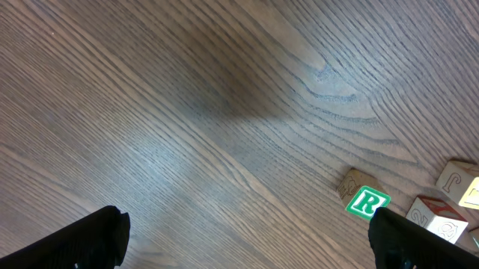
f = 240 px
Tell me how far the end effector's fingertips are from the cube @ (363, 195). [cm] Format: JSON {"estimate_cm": 16.3}
